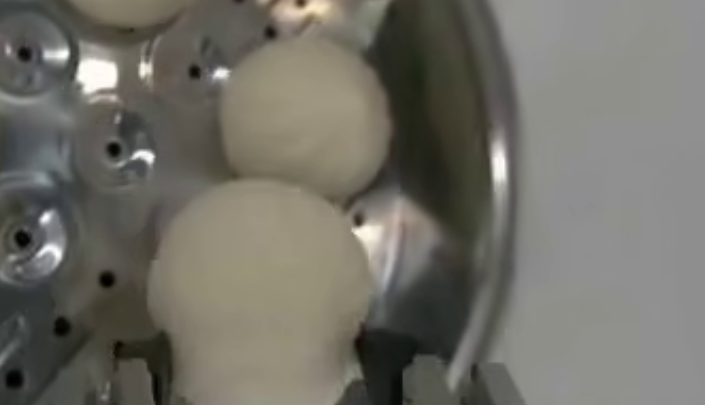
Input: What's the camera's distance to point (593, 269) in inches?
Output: Around 20.0 in.
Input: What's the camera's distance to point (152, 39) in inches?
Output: Around 11.4 in.
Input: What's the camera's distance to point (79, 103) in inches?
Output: Around 10.5 in.
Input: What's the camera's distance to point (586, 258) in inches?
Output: Around 20.2 in.
